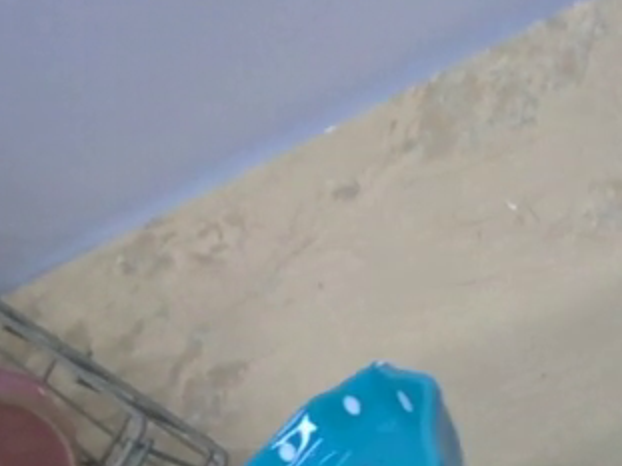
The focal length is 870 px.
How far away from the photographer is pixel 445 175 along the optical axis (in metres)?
0.616

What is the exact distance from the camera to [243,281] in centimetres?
67.1

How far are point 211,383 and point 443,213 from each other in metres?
0.209

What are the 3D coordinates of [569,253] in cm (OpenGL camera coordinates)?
(15.7, -1.3, -53.3)

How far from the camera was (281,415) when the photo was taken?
23.19 inches

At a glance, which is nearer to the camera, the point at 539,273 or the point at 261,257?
the point at 539,273

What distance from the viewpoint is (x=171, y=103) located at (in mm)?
686

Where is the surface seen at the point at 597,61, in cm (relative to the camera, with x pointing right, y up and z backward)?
(19.0, 11.3, -59.5)

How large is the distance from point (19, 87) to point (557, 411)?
450 mm

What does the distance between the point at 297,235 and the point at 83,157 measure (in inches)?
7.82

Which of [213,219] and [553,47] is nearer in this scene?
[553,47]

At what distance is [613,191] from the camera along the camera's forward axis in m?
0.539

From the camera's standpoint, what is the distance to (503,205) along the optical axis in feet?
1.894

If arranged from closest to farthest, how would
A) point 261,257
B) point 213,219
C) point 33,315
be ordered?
point 261,257 < point 213,219 < point 33,315

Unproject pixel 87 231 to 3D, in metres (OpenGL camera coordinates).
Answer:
(-0.203, 0.000, -0.792)

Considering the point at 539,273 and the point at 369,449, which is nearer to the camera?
the point at 369,449

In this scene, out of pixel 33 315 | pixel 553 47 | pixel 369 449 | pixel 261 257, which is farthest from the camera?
pixel 33 315

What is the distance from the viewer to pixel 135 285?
0.740 metres

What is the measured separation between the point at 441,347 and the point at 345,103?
232 millimetres

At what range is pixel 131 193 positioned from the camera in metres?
0.765

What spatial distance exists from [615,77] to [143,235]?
15.94 inches

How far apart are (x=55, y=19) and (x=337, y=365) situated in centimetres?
30.7

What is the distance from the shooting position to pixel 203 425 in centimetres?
62.2
